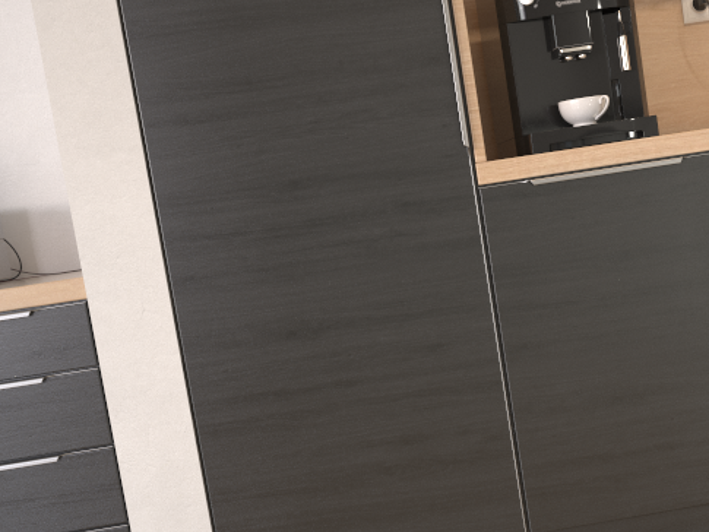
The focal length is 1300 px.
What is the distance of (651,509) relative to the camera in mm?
2503

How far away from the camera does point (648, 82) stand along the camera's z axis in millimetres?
3050

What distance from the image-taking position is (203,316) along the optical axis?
8.16 ft

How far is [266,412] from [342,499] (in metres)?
0.22

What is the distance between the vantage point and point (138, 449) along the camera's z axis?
2.50 m

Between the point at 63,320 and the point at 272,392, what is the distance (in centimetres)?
41

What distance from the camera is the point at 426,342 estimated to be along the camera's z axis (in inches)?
98.0

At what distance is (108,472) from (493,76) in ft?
3.81

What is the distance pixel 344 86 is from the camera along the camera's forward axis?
247 centimetres

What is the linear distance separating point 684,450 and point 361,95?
3.06 ft

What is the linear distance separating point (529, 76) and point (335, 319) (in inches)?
24.7

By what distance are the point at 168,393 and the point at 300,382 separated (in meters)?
0.25

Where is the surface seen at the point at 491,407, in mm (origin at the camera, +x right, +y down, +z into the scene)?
(266, 274, 2494)

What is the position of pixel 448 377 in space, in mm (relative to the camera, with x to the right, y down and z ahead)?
(181, 216, 2492)

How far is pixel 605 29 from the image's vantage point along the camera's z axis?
260cm

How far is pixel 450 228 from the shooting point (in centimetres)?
248

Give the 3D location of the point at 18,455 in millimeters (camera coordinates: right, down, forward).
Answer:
(-632, 360, 2506)

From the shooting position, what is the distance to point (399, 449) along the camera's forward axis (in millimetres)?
2500
